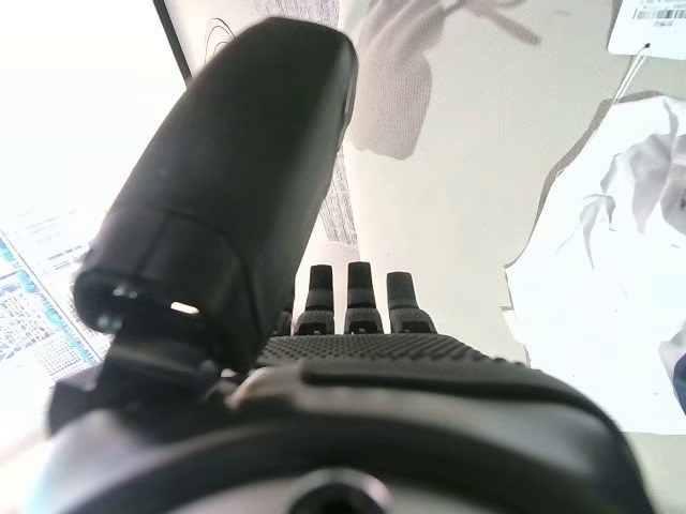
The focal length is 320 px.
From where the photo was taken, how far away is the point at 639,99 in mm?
254

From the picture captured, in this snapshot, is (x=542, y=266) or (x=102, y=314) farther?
(x=542, y=266)

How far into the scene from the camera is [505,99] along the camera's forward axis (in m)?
0.345

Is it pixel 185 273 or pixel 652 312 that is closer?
pixel 185 273

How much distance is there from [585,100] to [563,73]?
3.5 cm

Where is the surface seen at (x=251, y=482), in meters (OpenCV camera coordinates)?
(-0.010, 0.034, 0.048)

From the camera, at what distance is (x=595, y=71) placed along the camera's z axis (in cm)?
27.7

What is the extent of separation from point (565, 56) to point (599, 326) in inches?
10.18

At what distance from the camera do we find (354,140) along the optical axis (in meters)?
0.573

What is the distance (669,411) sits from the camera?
0.288 m

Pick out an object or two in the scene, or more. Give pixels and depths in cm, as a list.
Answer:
- white cloth (599,299): 30.8 cm

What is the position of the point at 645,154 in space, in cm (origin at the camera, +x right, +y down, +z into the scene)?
(26.1, -7.9, 25.2)

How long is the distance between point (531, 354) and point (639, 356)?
0.107m

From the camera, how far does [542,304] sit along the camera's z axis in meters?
0.358

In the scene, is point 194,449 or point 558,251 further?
point 558,251

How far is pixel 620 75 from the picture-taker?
0.862 ft

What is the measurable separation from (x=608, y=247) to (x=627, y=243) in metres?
0.015

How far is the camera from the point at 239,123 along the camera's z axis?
0.060m
